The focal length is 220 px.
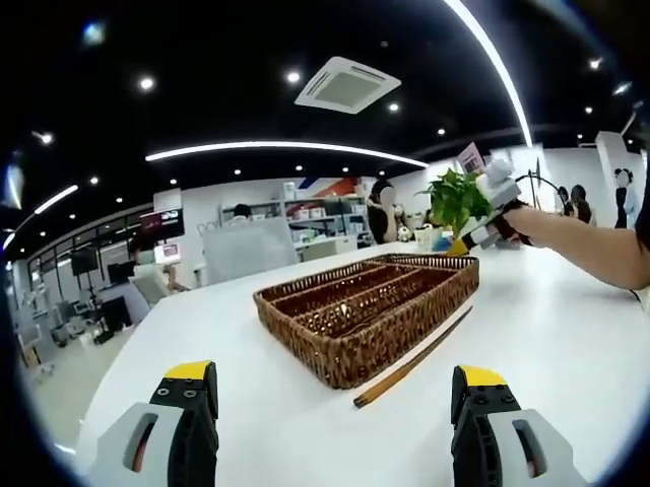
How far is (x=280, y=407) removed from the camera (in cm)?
14.8

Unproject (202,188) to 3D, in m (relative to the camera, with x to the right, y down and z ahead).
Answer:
(-3.459, -1.942, 4.476)

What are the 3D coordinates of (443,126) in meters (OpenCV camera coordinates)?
(2.099, -2.721, 3.220)

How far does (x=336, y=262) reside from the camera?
872 mm

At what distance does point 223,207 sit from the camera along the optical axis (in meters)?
4.75

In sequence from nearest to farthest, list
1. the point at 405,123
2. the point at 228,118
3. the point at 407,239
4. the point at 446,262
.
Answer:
1. the point at 446,262
2. the point at 407,239
3. the point at 228,118
4. the point at 405,123

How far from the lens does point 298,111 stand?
8.414 ft

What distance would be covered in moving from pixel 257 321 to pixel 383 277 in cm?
25.5

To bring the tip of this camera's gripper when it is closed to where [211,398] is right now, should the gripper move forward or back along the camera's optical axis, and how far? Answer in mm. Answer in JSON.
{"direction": "back", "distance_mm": 53}

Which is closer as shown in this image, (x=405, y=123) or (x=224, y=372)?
(x=224, y=372)

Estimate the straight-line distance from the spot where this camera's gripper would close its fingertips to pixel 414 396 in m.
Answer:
0.09

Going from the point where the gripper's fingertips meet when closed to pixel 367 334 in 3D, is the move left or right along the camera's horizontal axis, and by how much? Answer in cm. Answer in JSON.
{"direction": "right", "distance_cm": 2.7}

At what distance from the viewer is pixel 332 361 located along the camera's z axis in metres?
0.16

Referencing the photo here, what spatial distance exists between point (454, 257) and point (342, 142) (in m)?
4.36

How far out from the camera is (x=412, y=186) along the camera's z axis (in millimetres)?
5451

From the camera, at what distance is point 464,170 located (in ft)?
6.36

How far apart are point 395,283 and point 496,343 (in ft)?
0.58

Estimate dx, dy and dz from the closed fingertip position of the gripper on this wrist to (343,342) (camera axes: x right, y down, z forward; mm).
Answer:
(8, 11, 34)

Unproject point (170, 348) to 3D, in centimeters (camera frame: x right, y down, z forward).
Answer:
(-27.4, 13.9, 25.1)

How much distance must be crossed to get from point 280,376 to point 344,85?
2.60 meters

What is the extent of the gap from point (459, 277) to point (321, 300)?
0.22m

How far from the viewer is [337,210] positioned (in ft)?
13.69

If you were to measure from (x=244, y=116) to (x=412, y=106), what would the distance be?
8.557ft

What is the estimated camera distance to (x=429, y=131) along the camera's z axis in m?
3.50

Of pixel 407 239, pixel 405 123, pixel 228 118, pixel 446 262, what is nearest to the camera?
pixel 446 262

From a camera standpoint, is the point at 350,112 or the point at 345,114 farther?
the point at 345,114

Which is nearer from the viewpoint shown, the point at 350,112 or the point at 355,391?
the point at 355,391
